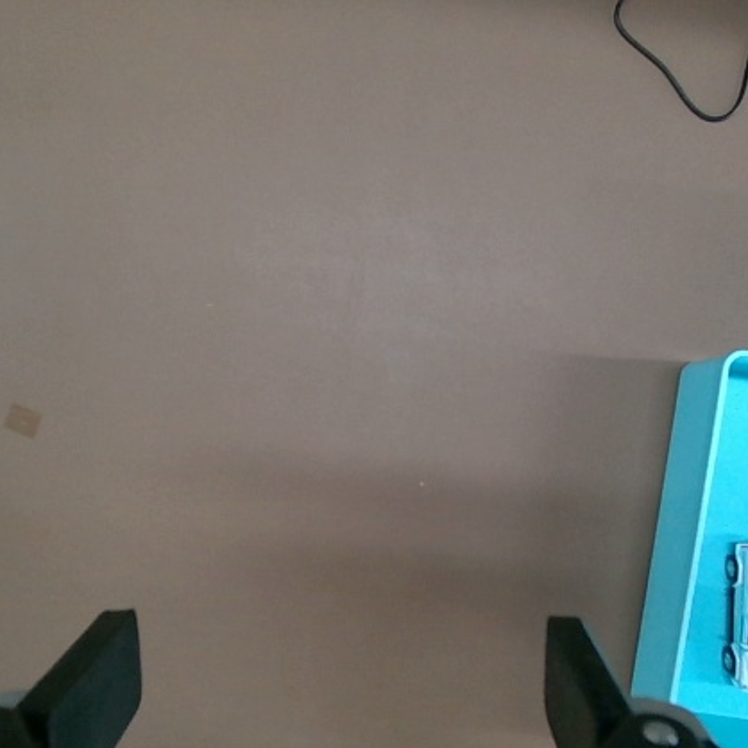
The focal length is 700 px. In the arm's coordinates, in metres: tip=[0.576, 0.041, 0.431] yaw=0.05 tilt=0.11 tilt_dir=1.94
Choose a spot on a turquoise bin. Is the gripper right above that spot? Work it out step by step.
Turquoise bin: pixel (679, 539)
Spot straight below the gripper: (396, 447)
Error right in the picture ≈ 0.219 m
Error up in the picture ≈ -0.068 m
Picture right, in the arm's axes = (cos(yaw), sin(yaw)) = (cos(0.05), sin(0.05)) = (0.999, 0.050)
Picture up, in the arm's axes = (-sin(yaw), cos(yaw)) = (-0.050, 0.999)
Move = error right · picture right + error up · picture up = 0.219 · (0.999, 0.050) + (-0.068) · (-0.050, 0.999) = (0.222, -0.057) m
New position = tip + move = (0.576, 0.041) + (0.222, -0.057) = (0.798, -0.016) m
Length of the move = √(0.222² + (-0.057)²) = 0.229 m
Lined up (within 0.02 m)? 0.229 ≥ 0.02, so no
